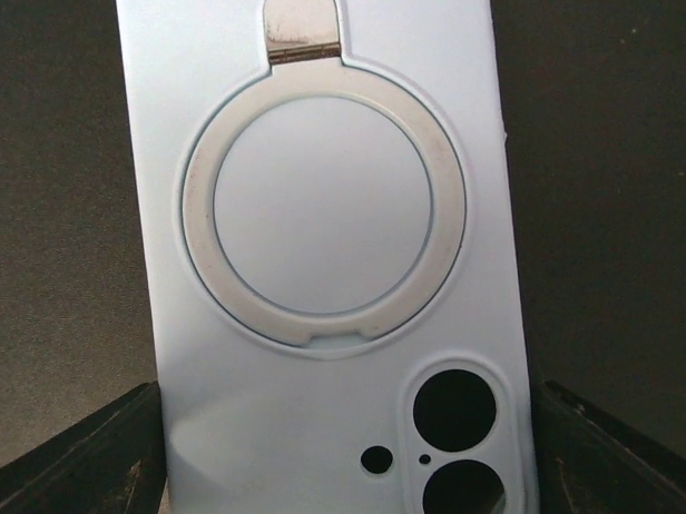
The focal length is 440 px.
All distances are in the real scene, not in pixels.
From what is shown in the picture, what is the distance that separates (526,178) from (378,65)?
42 mm

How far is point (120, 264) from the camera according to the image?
0.330 ft

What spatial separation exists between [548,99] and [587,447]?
0.073 metres

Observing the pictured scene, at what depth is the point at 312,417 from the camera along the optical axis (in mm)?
87

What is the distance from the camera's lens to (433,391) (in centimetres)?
8.8

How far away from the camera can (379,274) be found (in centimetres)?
8.8

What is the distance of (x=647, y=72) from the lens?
98 mm

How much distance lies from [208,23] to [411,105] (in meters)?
0.044

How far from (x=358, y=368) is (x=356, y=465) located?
20 millimetres

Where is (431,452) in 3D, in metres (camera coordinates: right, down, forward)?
(0.018, 0.039, 0.087)

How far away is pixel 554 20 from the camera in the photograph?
9.8cm

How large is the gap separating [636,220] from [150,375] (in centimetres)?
11.7

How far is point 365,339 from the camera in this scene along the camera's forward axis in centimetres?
8.8

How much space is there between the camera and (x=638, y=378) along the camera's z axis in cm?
9.9

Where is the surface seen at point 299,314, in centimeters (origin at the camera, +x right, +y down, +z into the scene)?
(-0.9, 1.1, 8.7)

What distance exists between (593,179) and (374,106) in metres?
0.053

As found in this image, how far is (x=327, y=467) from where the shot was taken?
0.287 feet

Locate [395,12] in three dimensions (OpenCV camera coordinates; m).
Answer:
(0.011, -0.049, 0.086)
